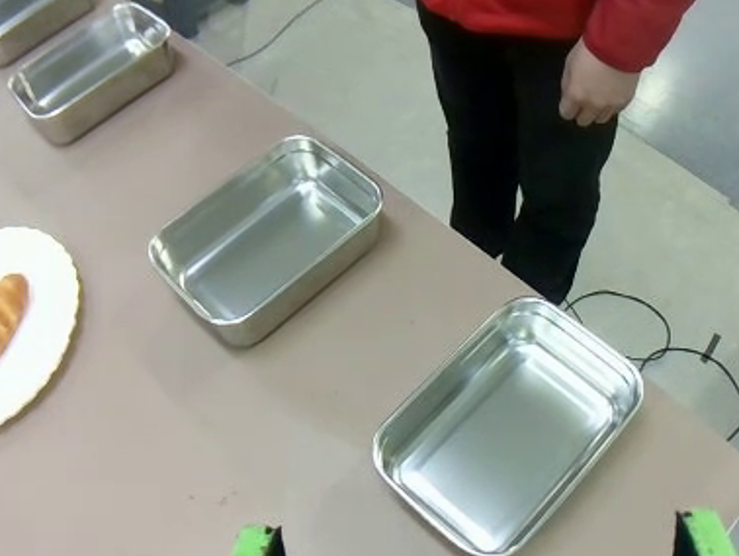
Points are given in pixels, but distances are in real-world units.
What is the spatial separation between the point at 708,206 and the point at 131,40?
1533mm

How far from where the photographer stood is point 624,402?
19.74 inches

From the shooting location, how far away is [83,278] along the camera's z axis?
25.34 inches

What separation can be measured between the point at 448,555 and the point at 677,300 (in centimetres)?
132.9

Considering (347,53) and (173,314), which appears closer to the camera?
(173,314)

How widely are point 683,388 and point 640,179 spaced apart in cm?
63.4

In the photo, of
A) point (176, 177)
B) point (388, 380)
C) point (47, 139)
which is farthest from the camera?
point (47, 139)

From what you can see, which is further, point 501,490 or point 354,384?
point 354,384

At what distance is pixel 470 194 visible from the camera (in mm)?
1421

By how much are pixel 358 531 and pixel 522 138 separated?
0.753 m

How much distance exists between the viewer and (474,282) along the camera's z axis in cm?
60.4

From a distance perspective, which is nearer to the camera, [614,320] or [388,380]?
[388,380]

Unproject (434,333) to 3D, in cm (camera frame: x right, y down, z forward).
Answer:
(5.4, 4.6, 57.9)

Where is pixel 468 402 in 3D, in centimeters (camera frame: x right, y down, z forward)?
(7.6, 9.6, 53.9)

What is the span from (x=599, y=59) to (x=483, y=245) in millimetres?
835

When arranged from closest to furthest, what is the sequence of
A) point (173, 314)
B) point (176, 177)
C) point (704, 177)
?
point (173, 314) < point (176, 177) < point (704, 177)

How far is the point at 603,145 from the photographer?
1053mm

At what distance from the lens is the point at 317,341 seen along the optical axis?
0.585 meters

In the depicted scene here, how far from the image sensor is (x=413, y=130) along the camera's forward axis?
1.976 meters

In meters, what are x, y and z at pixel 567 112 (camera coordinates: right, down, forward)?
(0.240, -0.207, 0.830)

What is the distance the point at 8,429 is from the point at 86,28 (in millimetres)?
498

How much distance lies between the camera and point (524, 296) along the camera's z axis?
53.3 centimetres

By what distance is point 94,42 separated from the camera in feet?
2.662
